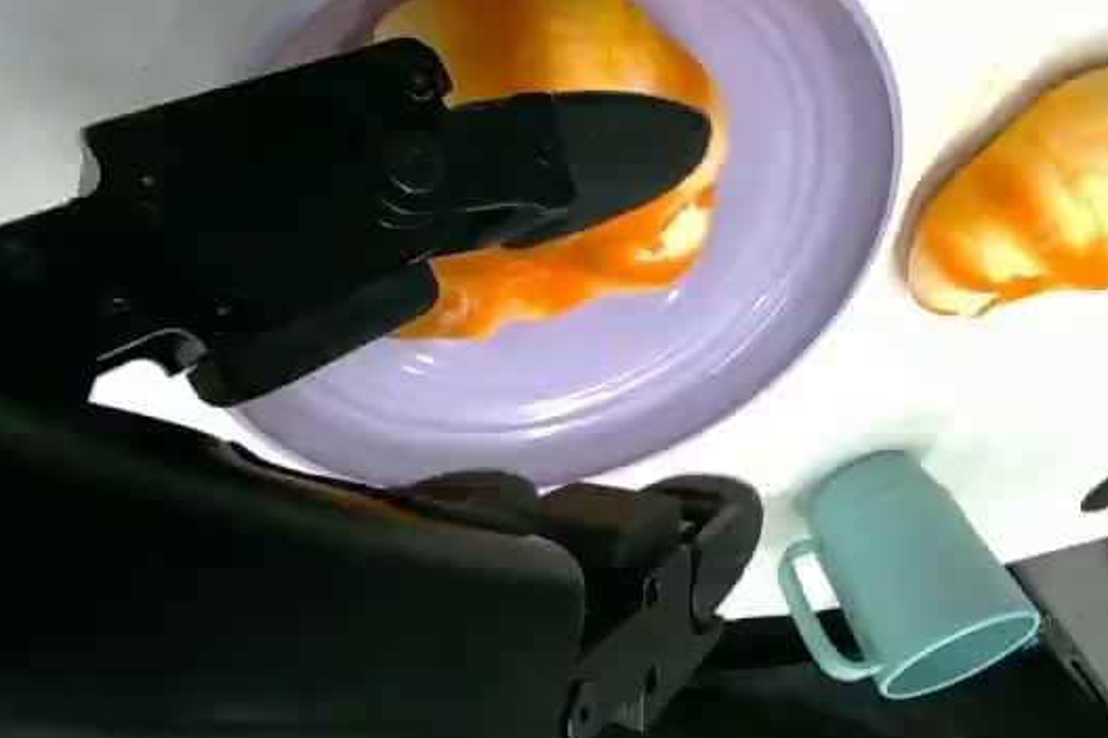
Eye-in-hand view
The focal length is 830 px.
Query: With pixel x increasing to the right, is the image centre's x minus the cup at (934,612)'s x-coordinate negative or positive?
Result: negative
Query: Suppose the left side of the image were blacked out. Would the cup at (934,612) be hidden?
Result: no
